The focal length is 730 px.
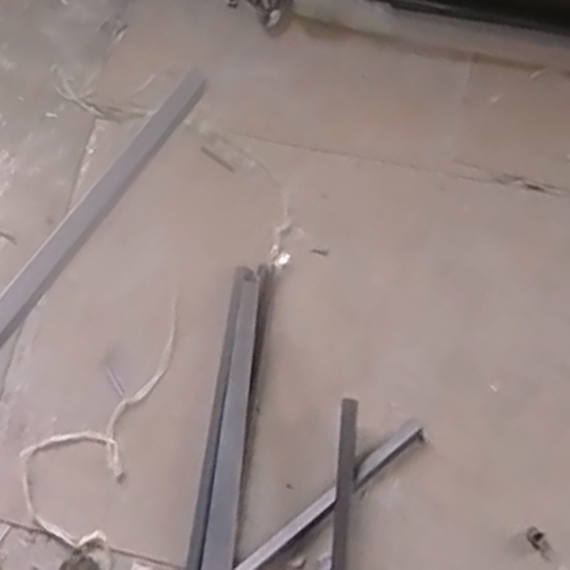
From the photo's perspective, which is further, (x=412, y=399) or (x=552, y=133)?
(x=552, y=133)

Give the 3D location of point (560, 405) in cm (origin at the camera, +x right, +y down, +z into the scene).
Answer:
(53.1, 22.6, 157.9)

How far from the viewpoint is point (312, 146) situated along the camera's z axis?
5.225ft

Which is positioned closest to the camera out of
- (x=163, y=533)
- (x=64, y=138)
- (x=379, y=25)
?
(x=163, y=533)

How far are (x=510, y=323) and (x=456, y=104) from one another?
1.612ft

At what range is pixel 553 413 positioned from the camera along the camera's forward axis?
1570 millimetres

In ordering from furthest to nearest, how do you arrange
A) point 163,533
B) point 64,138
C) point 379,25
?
point 379,25 → point 64,138 → point 163,533

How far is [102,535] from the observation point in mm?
1352

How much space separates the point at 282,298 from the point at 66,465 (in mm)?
536

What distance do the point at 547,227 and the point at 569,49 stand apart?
0.456 meters

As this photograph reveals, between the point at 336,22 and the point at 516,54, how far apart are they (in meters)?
0.429

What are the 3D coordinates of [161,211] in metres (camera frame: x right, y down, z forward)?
(-0.245, -0.146, 1.438)

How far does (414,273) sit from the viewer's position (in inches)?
62.79

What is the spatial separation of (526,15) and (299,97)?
58.4 cm

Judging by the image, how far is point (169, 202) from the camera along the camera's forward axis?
144.3 cm

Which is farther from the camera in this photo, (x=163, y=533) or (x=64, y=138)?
(x=64, y=138)

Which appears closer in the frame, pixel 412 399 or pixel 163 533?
pixel 163 533

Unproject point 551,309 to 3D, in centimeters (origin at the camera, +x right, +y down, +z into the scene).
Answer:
(53.0, 4.1, 159.8)

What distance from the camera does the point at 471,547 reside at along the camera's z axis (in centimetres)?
148.6

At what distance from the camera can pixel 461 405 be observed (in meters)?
1.544

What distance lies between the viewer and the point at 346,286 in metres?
1.580

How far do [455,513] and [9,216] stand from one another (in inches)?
40.67

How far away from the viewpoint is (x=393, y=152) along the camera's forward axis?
1.624m
